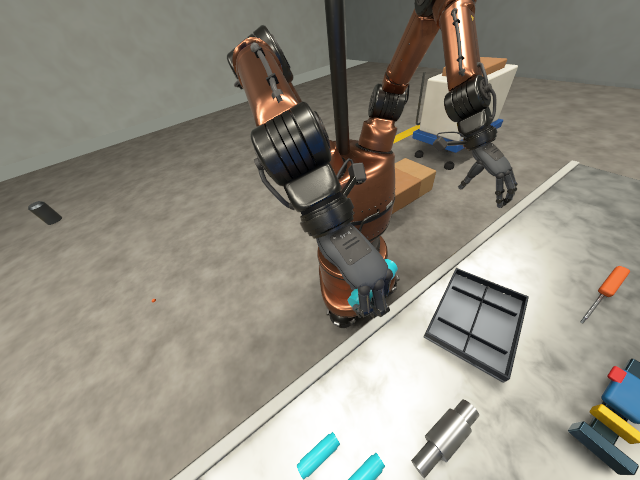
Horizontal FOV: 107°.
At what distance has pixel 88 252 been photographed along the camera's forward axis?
241.4cm

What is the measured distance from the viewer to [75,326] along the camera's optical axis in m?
1.811

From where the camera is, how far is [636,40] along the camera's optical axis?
3179mm

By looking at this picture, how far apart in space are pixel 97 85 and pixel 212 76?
2.249 m

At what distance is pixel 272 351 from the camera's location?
1.489 meters

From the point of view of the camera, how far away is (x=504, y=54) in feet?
14.192

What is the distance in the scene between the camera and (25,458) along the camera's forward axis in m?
1.269

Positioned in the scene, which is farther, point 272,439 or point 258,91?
point 272,439

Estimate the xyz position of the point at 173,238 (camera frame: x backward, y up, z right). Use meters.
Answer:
(-2.392, 0.015, -1.473)

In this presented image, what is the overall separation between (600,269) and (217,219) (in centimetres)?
265.0

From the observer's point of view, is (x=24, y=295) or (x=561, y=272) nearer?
(x=561, y=272)

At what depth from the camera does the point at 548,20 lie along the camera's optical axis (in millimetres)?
3712

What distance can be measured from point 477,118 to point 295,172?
1.563 ft

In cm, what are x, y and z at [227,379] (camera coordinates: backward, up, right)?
(-141.0, -82.7, -54.8)

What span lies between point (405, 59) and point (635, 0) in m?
5.134

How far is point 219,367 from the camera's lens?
1463mm

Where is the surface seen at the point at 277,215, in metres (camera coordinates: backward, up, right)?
(-2.430, 0.250, -0.434)

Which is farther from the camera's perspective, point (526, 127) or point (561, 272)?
point (526, 127)

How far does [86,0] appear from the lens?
13.549ft

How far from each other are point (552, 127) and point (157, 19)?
699.9cm

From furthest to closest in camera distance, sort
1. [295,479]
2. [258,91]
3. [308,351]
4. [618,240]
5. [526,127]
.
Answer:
[526,127], [308,351], [618,240], [295,479], [258,91]

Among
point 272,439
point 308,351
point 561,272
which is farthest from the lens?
point 308,351

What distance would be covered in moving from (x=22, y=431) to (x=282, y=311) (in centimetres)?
158.6
